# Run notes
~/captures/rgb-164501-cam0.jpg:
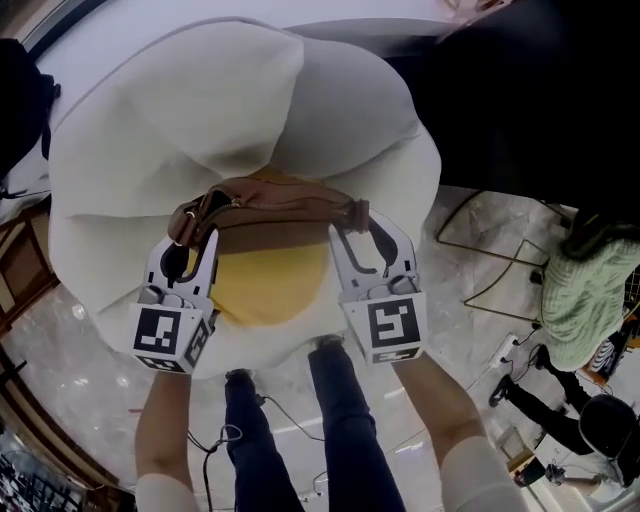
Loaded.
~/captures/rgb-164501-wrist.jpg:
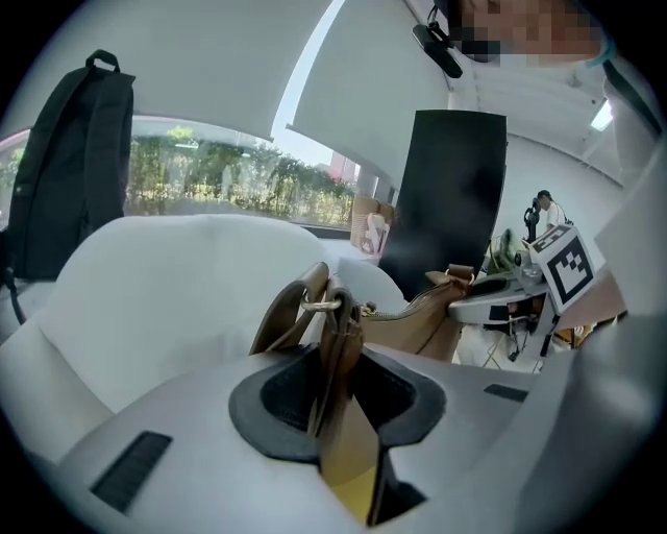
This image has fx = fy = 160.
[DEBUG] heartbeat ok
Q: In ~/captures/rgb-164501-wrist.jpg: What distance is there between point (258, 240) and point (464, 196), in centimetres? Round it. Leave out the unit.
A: 59
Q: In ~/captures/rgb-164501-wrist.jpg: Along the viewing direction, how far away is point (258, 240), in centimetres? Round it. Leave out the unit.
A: 23
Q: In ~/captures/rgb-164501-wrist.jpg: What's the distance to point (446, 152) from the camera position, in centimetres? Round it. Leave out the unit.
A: 41
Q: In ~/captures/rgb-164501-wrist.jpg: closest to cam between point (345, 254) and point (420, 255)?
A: point (420, 255)
